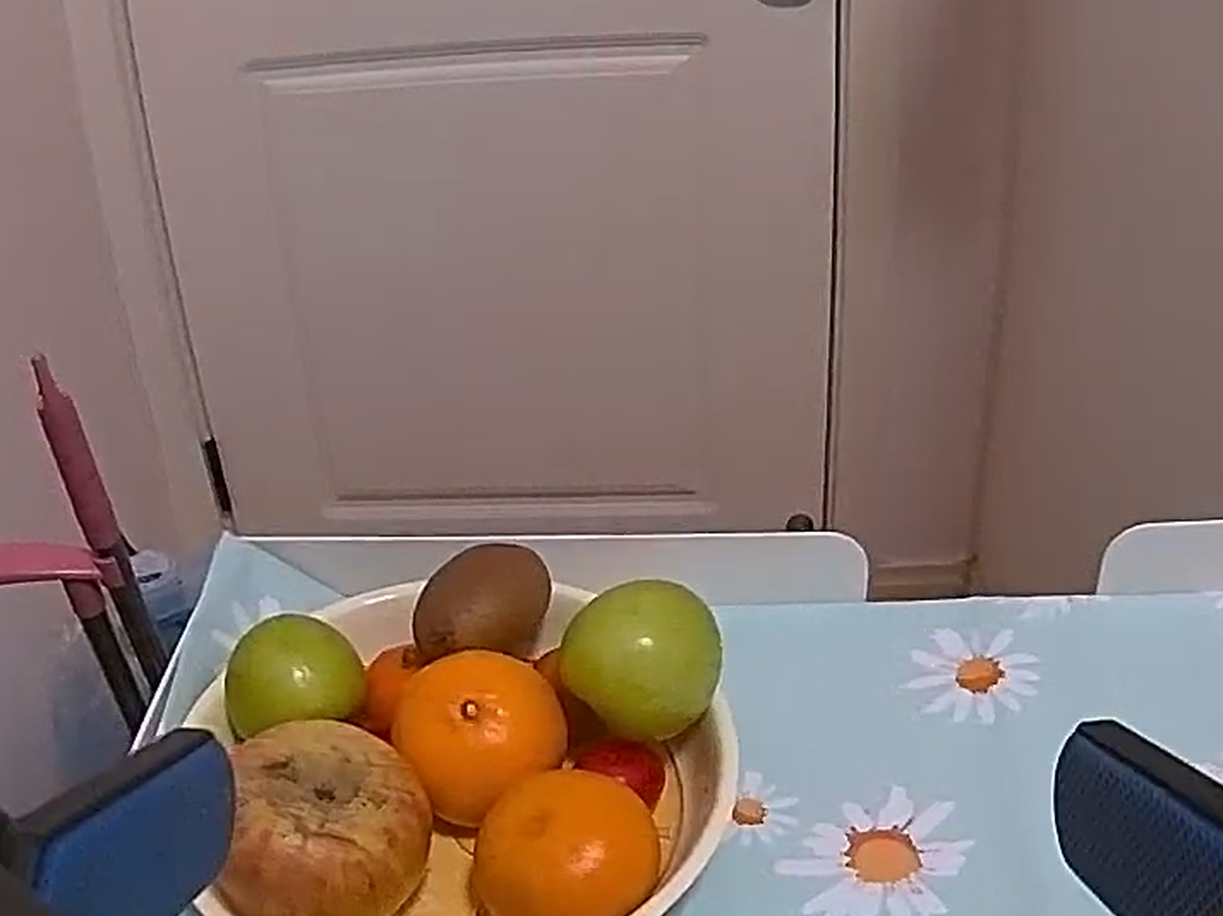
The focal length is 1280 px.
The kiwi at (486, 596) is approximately 49 mm in width.
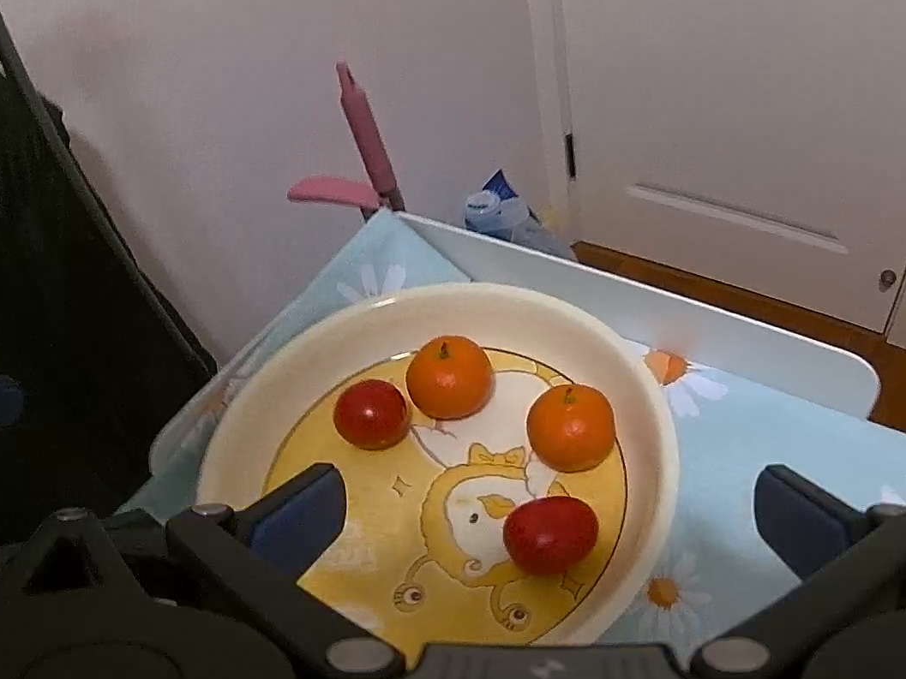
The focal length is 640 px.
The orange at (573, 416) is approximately 36 mm in width.
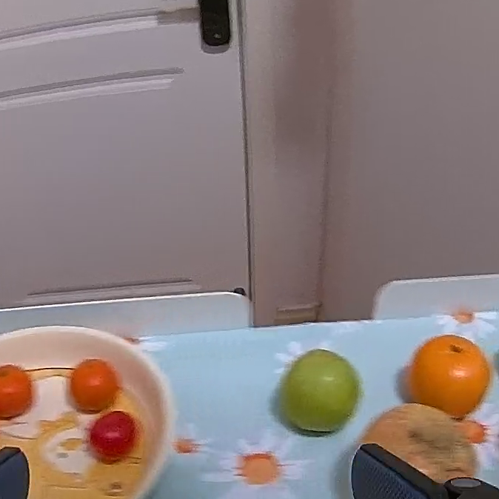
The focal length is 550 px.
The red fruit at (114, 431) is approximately 32 mm in width.
